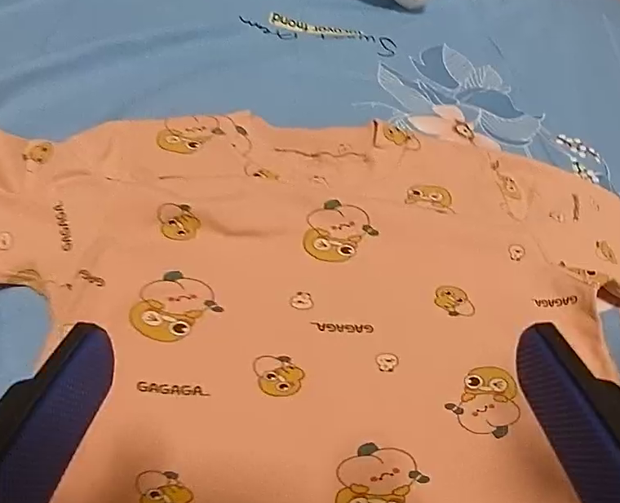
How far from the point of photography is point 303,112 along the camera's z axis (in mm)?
406

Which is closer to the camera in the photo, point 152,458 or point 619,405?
point 619,405

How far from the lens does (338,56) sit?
47.9 centimetres

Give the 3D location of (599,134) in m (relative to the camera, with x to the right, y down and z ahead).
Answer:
(0.321, -0.121, 0.477)

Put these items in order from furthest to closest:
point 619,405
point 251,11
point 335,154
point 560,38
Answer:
point 560,38
point 251,11
point 335,154
point 619,405

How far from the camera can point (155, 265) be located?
0.910 feet

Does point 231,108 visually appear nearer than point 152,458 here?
No

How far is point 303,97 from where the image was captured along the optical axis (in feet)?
1.38

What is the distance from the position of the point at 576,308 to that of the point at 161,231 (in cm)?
27.6

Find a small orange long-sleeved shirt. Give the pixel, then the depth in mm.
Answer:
[321, 306], 285 mm

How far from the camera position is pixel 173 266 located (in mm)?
279

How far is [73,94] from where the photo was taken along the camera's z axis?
0.36 meters

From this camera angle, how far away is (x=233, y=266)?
0.951ft

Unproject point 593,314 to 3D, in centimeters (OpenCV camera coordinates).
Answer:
(19.0, 4.8, 29.9)

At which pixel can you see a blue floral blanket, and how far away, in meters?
(174, 15), 0.461 meters

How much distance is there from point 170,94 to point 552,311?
335 millimetres

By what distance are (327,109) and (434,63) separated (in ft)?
0.57

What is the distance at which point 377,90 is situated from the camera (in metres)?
0.45

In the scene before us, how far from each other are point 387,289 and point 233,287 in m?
0.09
